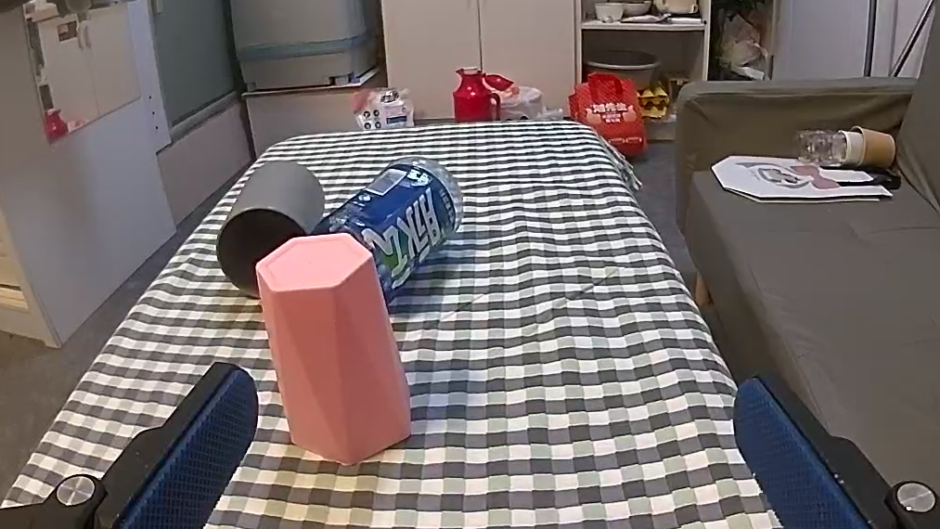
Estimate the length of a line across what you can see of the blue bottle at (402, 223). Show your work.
Physical span ≈ 6.3 cm
Edges: (362, 188), (433, 251)
Apparent span = √((433 − 362)² + (251 − 188)²) = 95 px
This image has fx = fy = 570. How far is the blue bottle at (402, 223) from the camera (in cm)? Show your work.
Distance = focal length × physical span ÷ apparent span = 570 × 6.3 ÷ 95 = 37.8 cm
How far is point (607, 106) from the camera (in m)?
1.906
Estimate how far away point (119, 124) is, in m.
1.346
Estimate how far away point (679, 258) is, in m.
1.351
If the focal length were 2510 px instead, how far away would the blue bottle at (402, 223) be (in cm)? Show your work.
Distance = focal length × physical span ÷ apparent span = 2510 × 6.3 ÷ 95 = 166.5 cm
